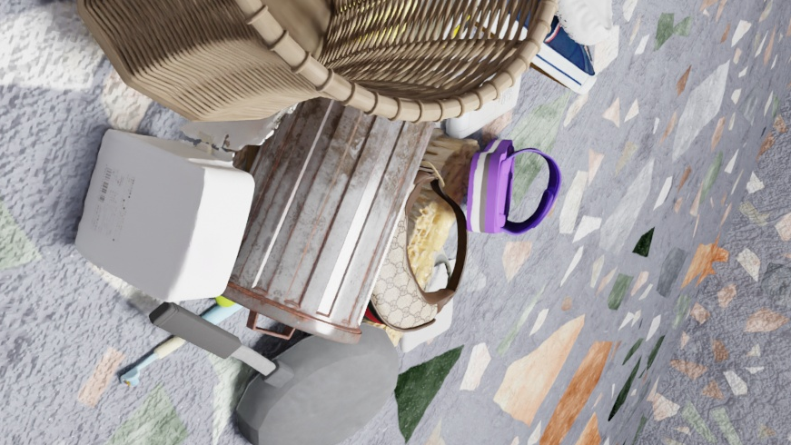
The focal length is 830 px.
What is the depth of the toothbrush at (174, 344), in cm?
71.7
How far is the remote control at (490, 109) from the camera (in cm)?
95.6
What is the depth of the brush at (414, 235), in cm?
90.2
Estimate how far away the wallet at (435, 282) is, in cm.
102.0
